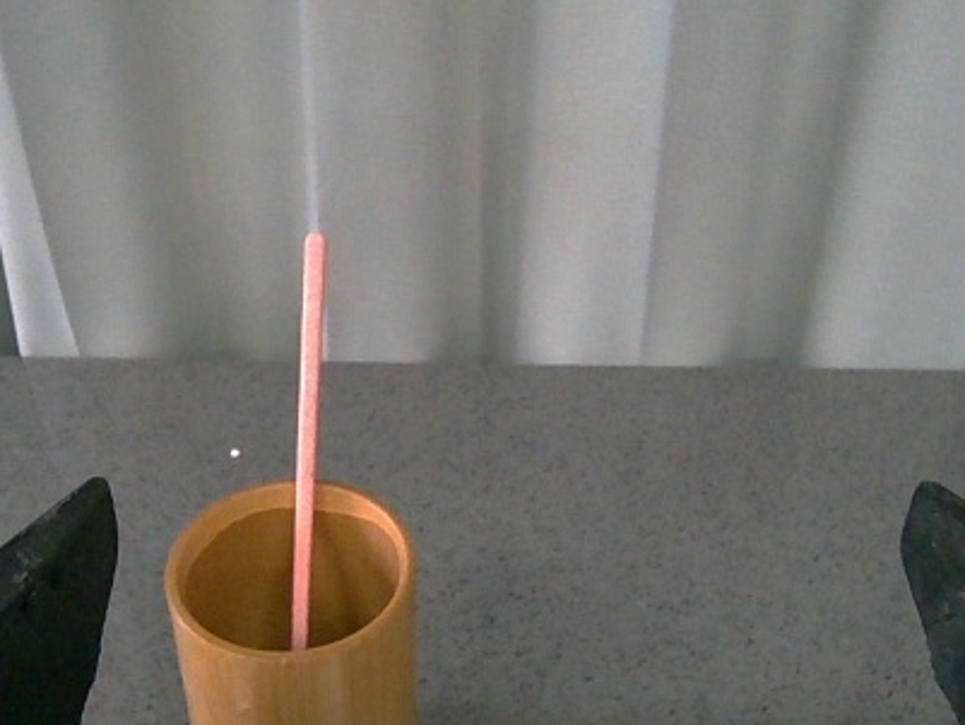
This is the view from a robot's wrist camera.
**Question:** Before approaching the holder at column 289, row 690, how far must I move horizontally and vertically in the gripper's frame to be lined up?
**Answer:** 45 millimetres to the left; 176 millimetres down

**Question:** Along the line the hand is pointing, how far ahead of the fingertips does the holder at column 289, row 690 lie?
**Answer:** about 112 millimetres

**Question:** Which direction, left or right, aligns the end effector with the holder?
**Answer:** left

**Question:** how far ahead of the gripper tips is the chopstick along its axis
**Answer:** about 193 millimetres

